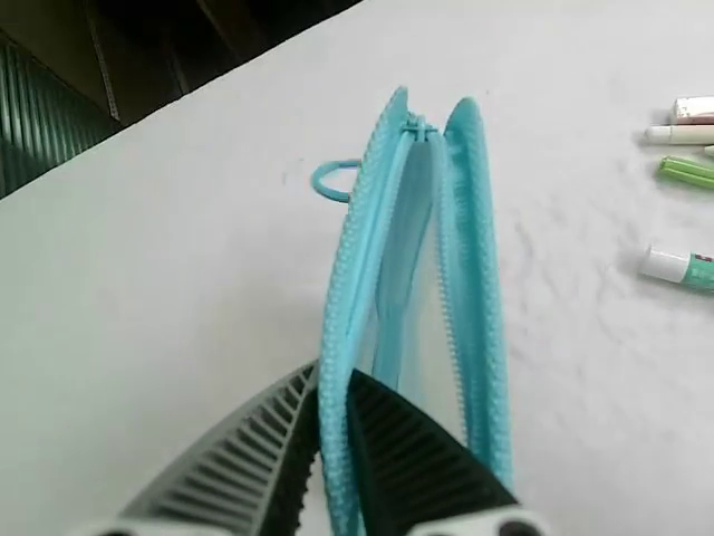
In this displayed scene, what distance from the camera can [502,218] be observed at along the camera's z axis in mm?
365

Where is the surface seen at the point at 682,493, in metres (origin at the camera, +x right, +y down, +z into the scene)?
(0.183, 0.126, 0.283)

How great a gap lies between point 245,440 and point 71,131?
1093 mm

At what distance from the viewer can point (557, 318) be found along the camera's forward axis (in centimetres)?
33.2

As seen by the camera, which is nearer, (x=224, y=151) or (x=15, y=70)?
(x=224, y=151)

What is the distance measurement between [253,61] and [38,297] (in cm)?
29.4

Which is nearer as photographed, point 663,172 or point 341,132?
point 663,172

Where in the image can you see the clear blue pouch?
(430,279)

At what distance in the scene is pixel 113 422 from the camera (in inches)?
15.60

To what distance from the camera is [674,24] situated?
0.377 meters

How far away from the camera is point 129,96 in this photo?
4.164ft

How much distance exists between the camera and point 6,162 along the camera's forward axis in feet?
2.663

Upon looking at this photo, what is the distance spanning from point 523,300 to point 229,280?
0.228m

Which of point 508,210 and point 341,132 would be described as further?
point 341,132

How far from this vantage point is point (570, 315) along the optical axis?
1.084 ft

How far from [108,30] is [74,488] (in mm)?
1272

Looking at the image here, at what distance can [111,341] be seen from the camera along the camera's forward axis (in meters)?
0.422

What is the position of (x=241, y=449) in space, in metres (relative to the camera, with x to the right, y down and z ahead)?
(-0.022, 0.034, 0.097)
